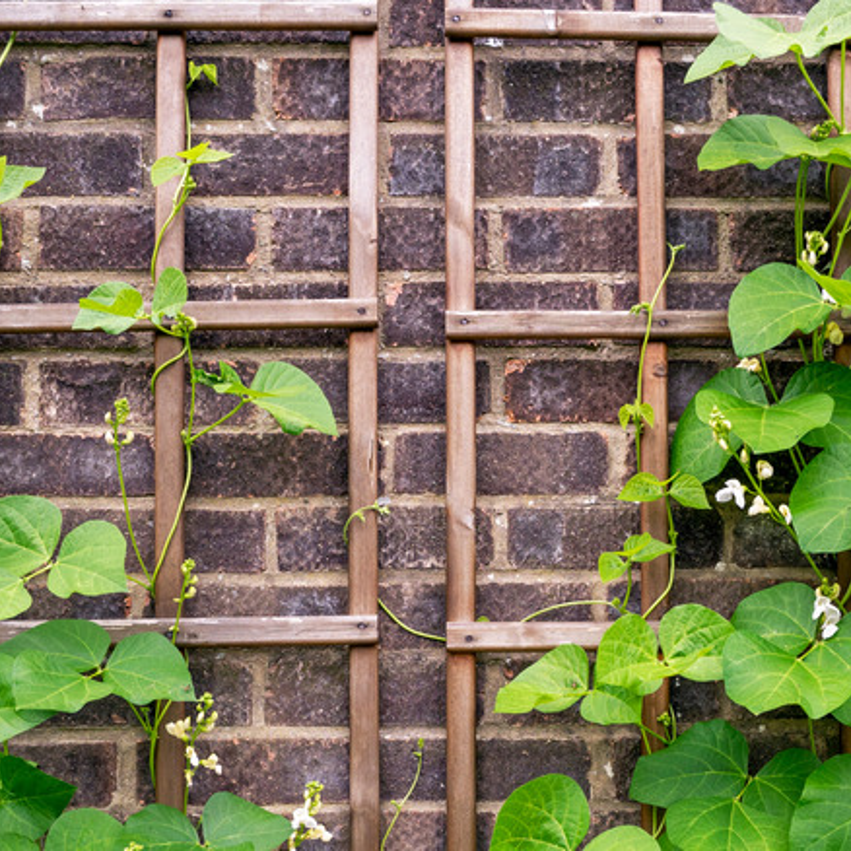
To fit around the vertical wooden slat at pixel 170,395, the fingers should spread 0.03 metres.
